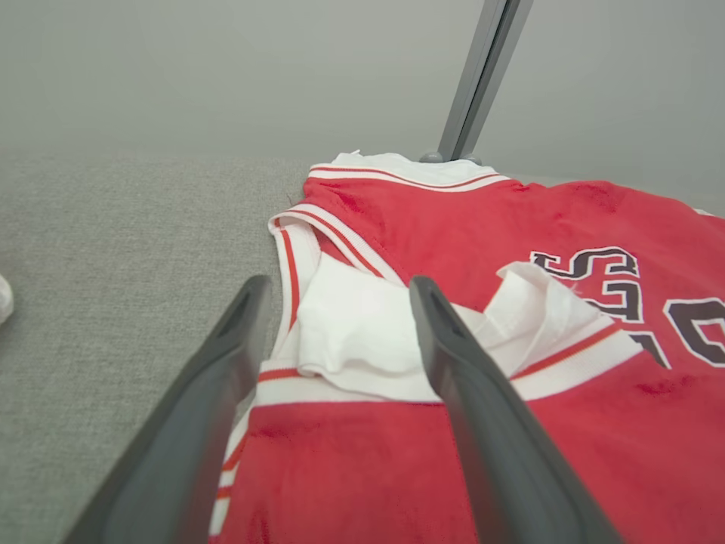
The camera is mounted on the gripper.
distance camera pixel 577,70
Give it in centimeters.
Roughly 53.5 centimeters

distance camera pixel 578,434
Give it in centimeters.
Roughly 14.3 centimeters

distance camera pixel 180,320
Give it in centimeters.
Roughly 16.4 centimeters

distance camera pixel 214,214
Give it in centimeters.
Roughly 22.6 centimeters

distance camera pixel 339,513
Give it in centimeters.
Roughly 11.4 centimeters

